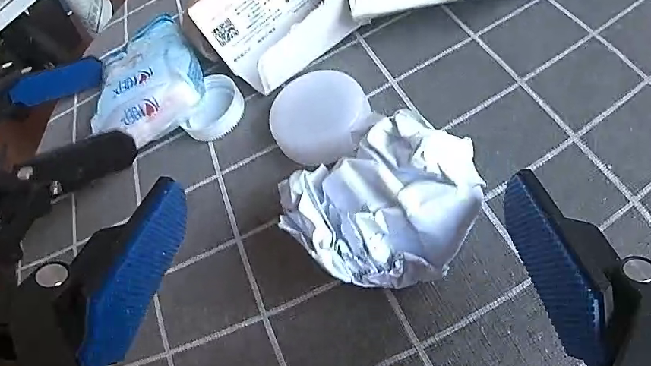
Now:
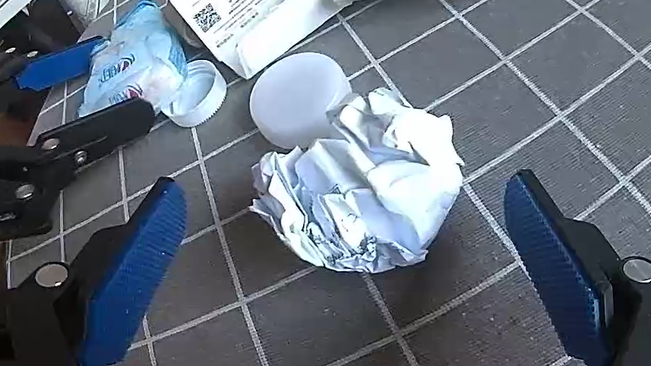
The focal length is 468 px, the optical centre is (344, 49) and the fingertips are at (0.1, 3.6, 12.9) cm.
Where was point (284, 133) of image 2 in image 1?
[304, 149]
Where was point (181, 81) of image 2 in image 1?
[199, 97]
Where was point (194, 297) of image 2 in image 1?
[213, 310]
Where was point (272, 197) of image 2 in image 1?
[301, 215]
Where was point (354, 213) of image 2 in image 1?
[382, 231]
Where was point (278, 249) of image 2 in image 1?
[303, 264]
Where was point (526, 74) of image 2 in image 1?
[541, 96]
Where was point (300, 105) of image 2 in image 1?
[321, 122]
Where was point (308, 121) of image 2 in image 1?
[329, 138]
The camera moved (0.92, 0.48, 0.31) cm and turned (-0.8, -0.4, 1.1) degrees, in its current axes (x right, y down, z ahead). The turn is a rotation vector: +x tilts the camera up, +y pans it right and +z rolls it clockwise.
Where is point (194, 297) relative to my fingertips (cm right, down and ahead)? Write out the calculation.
In image 1: (213, 310)
Lens distortion: too large to triangulate
Depth ≈ 13.8 cm
Right of the camera ≈ -5.1 cm
Down from the camera ≈ 8.5 cm
Offset = (right, down, depth) - fingertips = (-5.1, 8.5, 13.8) - (0.1, 3.6, 12.9) = (-5.2, 4.9, 0.9) cm
Would the fingertips close on that exact spot? no
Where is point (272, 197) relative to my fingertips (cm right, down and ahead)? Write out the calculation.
In image 1: (301, 215)
Lens distortion: small
Corrected for the turn = (301, 215) rotated by (0.8, 0.4, -1.1) degrees = (308, 208)
Parallax in x = 308 - 272 = 36 px
Pixels from centre = 308 - 344 = -36 px
Depth = (focal length * move right - pixels from centre * move ahead) / parallax = (468 * 0.92 - (-36) * 0.31) / 36 = (430.56 - (-11.16)) / 36 = 441.72 / 36 = 12.3 cm
Right of the camera ≈ -2.0 cm
Down from the camera ≈ 4.1 cm
Offset = (right, down, depth) - fingertips = (-2.0, 4.1, 12.3) - (0.1, 3.6, 12.9) = (-2.1, 0.5, -0.6) cm
Would the fingertips close on that exact spot? maybe
